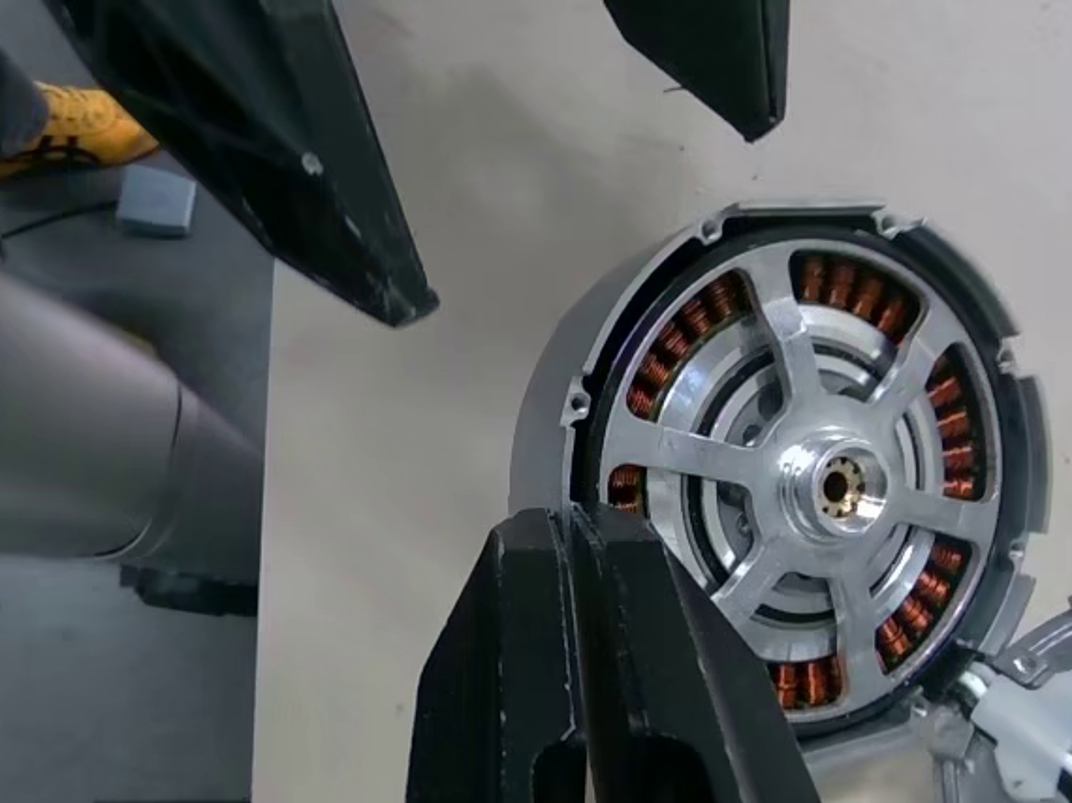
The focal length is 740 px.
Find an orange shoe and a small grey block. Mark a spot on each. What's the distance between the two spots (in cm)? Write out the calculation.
Orange shoe: at (89, 132), depth: about 79.0 cm
Small grey block: at (155, 207), depth: about 81.5 cm
Offset across the image: about 9.6 cm
Depth offset = 81.5 - 79.0 = 2.5 cm
Distance = sqrt(offset across the image^2 + depth offset^2) = sqrt(9.6^2 + 2.5^2) = 9.9 cm
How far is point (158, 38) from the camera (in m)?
0.07
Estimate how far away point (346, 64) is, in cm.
7.7
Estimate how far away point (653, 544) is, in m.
0.08
